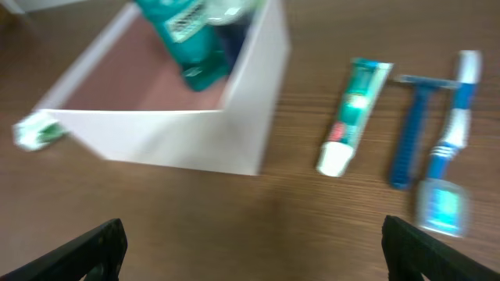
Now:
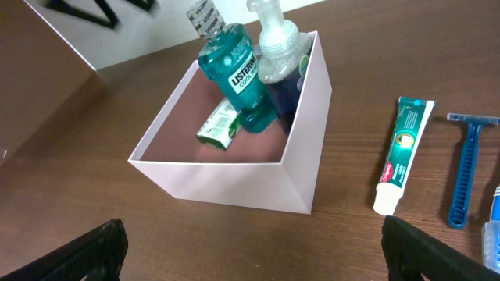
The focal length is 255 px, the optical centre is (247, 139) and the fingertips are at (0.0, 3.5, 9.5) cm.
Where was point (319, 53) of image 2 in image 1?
[277, 2]
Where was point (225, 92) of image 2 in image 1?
[162, 39]
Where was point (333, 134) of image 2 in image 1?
[286, 94]
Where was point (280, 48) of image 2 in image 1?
out of view
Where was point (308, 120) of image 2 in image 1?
[258, 73]
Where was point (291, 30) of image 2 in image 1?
out of view
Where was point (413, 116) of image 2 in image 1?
[366, 77]
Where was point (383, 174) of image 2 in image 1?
[332, 133]
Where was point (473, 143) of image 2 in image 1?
[420, 106]
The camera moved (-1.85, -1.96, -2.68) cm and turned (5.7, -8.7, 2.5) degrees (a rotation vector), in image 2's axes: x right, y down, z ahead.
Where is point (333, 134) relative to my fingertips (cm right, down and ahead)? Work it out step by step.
Same point in image 1: (286, 94)
Lens distortion: small
With the camera's turn undone = (286, 94) rotated by (-5.7, 8.7, -2.5) degrees = (325, 116)
Shift in y = 116 - 134 = -18 px
Pixels from centre = 116 - 139 = -23 px
Depth = (focal length · move down - pixels from centre · move ahead) / shift = (255 · (-1.96) - (-23) · (-2.68)) / (-18) = (-499.8 - 61.64) / (-18) = -561.44 / (-18) = 31.2 cm
Right of the camera = (x - centre x) · depth / focal length = (333 - 247) · 31.2 / 255 = 10.5 cm
Down from the camera = (y - centre y) · depth / focal length = (134 - 139) · 31.2 / 255 = -0.6 cm
From the fingertips = (right, down, depth) - fingertips = (10.5, -0.6, 31.2) - (0.0, 3.5, 9.5) = (10.5, -4.1, 21.7) cm
Between the fingers? no
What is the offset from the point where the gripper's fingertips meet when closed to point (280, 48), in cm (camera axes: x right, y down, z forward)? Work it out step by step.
Same point in image 1: out of view, so can't triangulate
Estimated depth ≈ 25.8 cm
Right of the camera = (x - centre x) · depth / focal length = (280 - 247) · 25.8 / 255 = 3.3 cm
Down from the camera = (y - centre y) · depth / focal length = (48 - 139) · 25.8 / 255 = -9.2 cm
From the fingertips = (right, down, depth) - fingertips = (3.3, -9.2, 25.8) - (0.0, 3.5, 9.5) = (3.3, -12.7, 16.3) cm
Between the fingers? no
